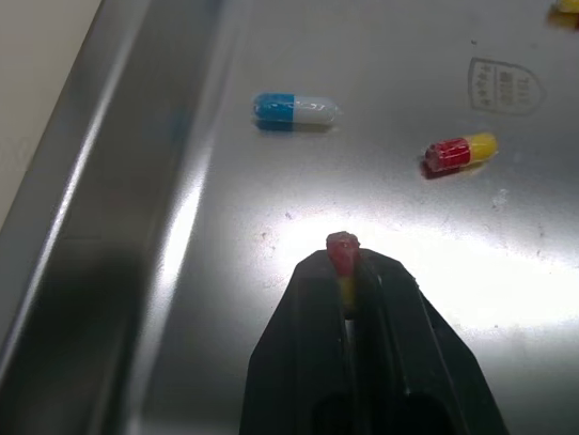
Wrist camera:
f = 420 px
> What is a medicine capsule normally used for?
It holds a dose of medicine or supplement to be swallowed.
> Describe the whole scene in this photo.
A dark gripper reaches over a shiny metal surface, holding a small capsule between its fingers. A few other two-coloured capsules lie scattered on the metal. Bright light reflects off the surface, and a raised metal edge runs along the left side.
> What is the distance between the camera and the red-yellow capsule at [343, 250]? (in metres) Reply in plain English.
From the lens, the red-yellow capsule at [343, 250] is about 0.094 m away.
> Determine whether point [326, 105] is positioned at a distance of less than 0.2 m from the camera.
Yes.
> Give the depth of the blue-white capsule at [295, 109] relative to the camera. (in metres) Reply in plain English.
The distance from the camera to the blue-white capsule at [295, 109] is 0.111 m.
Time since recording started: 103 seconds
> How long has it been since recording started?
103 seconds
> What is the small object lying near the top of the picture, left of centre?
A blue and white capsule
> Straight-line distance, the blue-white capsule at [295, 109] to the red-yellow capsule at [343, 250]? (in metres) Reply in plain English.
distance from the blue-white capsule at [295, 109] to the red-yellow capsule at [343, 250] is roughly 0.041 m
